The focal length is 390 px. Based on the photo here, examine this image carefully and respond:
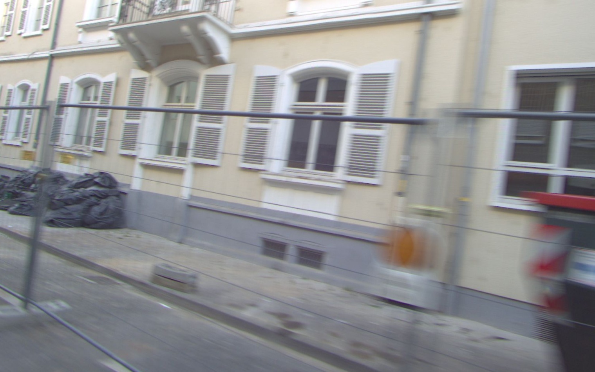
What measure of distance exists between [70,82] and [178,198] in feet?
20.5

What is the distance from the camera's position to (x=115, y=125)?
36.0ft

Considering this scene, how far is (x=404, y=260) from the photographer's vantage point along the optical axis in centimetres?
633

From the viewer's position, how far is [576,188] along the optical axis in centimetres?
1254

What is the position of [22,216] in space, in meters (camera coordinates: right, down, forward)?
(-6.98, 0.75, 9.96)

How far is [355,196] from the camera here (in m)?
7.01

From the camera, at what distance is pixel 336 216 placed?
7.14 meters

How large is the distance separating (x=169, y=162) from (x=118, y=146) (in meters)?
2.35

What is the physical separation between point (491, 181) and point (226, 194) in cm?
526

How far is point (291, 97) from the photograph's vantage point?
8157 mm

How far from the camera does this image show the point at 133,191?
1010 centimetres

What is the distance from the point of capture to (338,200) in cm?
717

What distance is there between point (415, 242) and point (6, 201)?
1082 centimetres

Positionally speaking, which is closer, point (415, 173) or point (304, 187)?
point (415, 173)

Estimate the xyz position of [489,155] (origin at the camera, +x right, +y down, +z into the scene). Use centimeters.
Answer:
(303, -47, 606)

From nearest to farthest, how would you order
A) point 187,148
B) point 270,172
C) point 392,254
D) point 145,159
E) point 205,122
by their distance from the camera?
point 392,254 → point 270,172 → point 205,122 → point 145,159 → point 187,148

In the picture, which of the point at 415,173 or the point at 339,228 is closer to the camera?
the point at 415,173

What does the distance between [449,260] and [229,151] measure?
5079mm

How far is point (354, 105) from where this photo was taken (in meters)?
7.15

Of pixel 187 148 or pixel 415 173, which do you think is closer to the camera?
pixel 415 173

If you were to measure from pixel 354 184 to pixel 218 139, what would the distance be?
350 centimetres

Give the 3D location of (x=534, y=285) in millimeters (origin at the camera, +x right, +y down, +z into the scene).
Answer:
(3451, 1389, 5547)

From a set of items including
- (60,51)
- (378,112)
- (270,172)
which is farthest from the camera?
(60,51)
